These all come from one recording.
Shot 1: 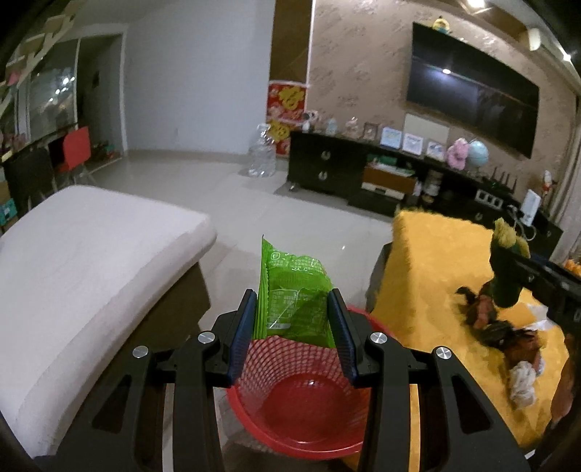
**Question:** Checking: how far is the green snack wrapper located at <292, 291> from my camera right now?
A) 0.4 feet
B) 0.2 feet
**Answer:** A)

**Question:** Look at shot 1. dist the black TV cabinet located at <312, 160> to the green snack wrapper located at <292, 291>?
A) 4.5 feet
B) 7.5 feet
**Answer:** A)

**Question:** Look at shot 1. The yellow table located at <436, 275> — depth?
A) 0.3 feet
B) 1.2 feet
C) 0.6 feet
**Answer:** B)

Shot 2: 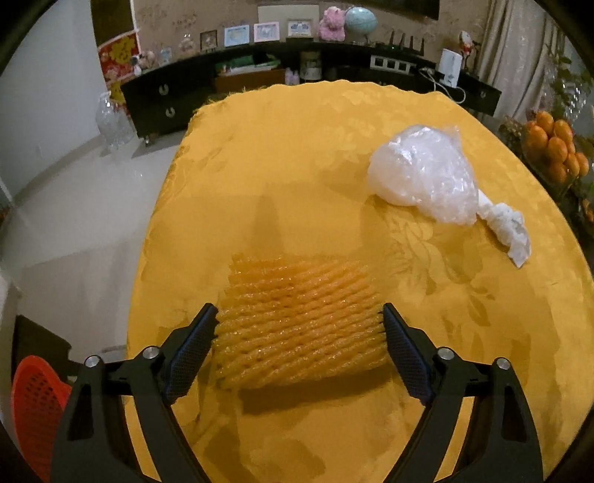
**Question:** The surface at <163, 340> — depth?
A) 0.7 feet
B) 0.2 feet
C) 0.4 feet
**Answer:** C)

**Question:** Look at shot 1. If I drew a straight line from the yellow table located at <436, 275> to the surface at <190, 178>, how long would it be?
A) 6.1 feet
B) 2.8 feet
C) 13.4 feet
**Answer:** A)

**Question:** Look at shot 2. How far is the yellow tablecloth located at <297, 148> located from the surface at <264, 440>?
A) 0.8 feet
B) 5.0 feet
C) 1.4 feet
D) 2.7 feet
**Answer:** A)

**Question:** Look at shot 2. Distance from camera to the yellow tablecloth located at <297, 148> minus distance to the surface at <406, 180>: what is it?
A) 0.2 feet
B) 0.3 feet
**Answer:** B)

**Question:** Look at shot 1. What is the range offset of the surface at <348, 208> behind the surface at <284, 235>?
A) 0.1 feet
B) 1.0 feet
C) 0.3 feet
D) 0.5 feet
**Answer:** B)

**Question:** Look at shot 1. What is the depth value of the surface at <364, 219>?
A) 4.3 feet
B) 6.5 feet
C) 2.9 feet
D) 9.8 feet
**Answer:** A)

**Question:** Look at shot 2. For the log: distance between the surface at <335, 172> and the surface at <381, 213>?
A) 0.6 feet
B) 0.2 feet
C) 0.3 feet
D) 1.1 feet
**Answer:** B)

